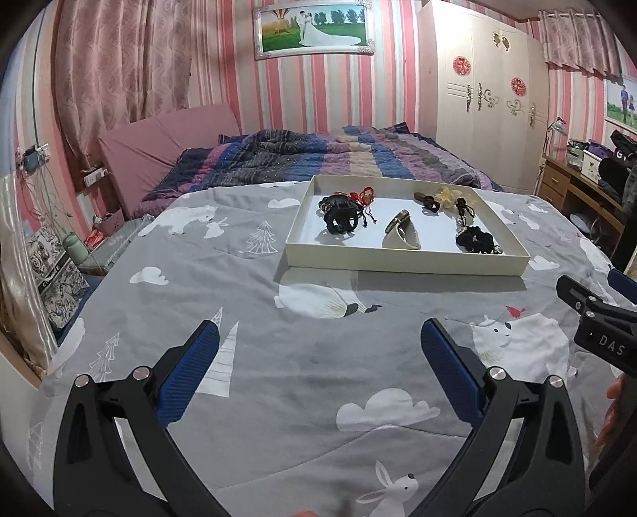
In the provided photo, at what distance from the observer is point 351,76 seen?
2.246 m

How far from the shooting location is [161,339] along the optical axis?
20.7 centimetres

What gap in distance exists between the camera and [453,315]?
0.224m

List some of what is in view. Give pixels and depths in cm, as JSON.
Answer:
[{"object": "black scrunchie", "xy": [476, 239], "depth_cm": 30.4}, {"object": "striped purple-blue quilt", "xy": [319, 155], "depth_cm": 155.3}, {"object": "pink headboard cushion", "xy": [159, 143], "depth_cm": 138.2}, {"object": "cream flower", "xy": [446, 195], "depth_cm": 40.6}, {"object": "shallow white tray", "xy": [398, 263], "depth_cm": 27.3}, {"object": "red ornament", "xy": [364, 197], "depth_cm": 43.1}]

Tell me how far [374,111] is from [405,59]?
0.801 metres

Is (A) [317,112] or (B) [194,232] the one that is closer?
(B) [194,232]

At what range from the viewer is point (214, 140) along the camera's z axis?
2117 millimetres

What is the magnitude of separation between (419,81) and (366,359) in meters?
3.077

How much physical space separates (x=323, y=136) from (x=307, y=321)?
92.15 inches

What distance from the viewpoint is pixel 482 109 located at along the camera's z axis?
5.798 feet

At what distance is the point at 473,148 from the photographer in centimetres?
203.3

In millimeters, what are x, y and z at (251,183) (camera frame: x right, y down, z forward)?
(-351, -370, 1228)

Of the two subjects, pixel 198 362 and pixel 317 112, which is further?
pixel 317 112

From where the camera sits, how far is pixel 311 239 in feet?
1.129

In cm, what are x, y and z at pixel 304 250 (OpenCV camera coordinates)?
(-1.6, -0.3, 28.1)

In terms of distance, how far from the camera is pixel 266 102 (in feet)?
8.185

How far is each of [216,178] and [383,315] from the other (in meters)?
1.352

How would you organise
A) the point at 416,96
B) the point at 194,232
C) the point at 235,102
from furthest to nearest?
the point at 235,102, the point at 416,96, the point at 194,232
